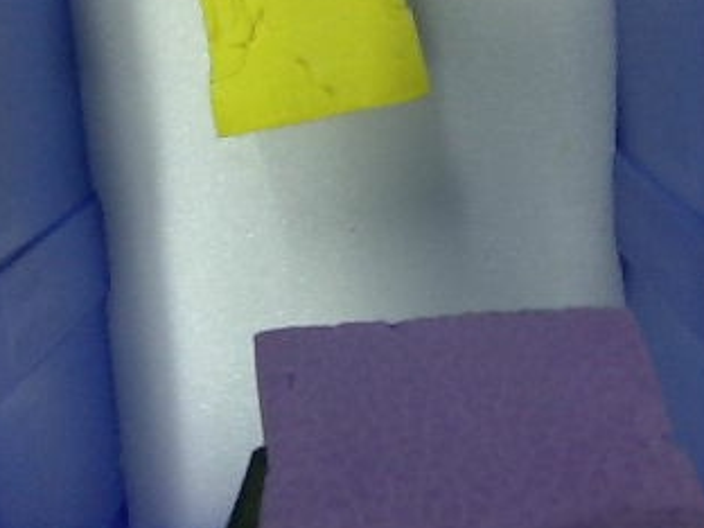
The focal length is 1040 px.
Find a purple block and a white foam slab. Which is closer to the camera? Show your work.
Purple block: pixel (486, 502), depth ~ 13.6 cm
White foam slab: pixel (454, 201), depth ~ 34.1 cm
Compare the depths: 13.6 < 34.1
Closer to the camera: purple block
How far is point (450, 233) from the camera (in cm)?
34.2
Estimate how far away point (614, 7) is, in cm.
32.8
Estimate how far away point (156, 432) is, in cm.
35.3
